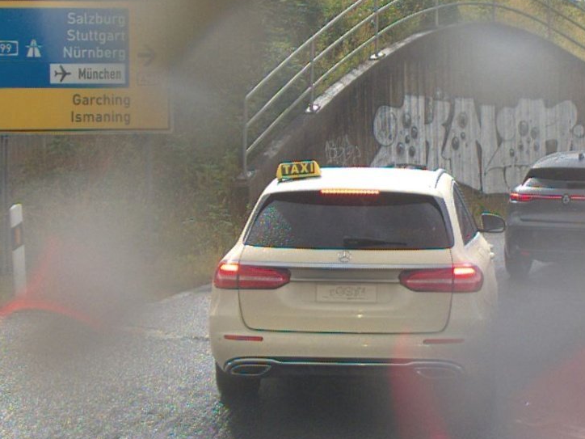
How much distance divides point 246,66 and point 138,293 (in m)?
10.7

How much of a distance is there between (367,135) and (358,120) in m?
0.39

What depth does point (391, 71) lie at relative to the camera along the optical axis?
24364 mm

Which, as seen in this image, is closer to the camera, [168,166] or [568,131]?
[168,166]

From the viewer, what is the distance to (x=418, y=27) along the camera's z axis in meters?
25.7

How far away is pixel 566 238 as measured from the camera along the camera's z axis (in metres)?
15.4

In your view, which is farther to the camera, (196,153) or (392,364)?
(196,153)

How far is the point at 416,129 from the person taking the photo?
24.9 metres

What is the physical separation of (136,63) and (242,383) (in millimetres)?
11138

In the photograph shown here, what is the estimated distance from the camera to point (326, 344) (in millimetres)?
7592

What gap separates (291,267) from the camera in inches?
302

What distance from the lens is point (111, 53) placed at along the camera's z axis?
18.2 metres

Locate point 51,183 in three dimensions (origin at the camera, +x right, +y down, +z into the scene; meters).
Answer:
(-3.86, -0.57, 21.62)

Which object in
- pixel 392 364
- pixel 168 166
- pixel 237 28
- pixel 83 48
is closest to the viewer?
pixel 392 364

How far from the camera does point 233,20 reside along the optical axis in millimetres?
27103

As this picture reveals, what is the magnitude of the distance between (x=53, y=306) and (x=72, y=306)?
21 centimetres

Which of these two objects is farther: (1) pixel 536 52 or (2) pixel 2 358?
(1) pixel 536 52

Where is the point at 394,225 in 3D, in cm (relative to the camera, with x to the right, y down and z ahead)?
(60, 3, 758)

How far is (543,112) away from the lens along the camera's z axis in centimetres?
2759

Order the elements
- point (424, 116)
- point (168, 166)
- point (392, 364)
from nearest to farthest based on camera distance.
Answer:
1. point (392, 364)
2. point (168, 166)
3. point (424, 116)

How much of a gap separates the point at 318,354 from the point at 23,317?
794 centimetres

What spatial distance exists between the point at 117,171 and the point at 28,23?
13.6 ft

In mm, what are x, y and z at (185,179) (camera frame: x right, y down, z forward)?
(-1758, -623, 21886)
